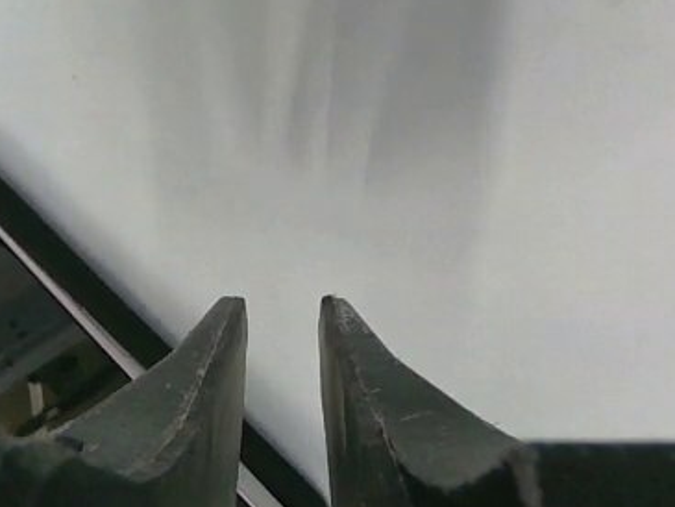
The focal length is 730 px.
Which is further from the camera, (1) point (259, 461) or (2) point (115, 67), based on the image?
(1) point (259, 461)

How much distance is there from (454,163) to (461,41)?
0.085 ft

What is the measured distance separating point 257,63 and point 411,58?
0.035 meters

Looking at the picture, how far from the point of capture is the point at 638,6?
13.6 cm

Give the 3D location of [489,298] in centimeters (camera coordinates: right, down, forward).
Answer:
(3.4, 1.0, 16.7)

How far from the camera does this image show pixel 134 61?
16.8 cm

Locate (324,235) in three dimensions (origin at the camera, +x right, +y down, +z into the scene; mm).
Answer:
(-4, -5, 172)

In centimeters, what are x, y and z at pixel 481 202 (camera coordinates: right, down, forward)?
(3.1, -1.2, 15.9)

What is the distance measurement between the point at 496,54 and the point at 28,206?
0.425 feet

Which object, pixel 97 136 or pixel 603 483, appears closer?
pixel 603 483

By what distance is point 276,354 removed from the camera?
0.622 ft

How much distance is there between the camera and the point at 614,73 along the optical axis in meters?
0.141

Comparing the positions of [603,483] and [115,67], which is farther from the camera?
[115,67]

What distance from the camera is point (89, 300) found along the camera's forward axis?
188 millimetres

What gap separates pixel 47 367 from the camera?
0.198 m

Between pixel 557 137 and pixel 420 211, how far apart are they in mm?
33

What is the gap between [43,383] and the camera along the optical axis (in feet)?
0.661

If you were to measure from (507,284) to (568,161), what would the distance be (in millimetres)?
31

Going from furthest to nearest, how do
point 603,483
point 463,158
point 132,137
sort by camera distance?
point 132,137 → point 463,158 → point 603,483

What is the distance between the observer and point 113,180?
18.2cm

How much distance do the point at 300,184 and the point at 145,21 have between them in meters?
0.053

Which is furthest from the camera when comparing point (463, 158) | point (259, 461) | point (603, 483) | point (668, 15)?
point (259, 461)

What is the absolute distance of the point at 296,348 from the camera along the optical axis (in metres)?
0.187
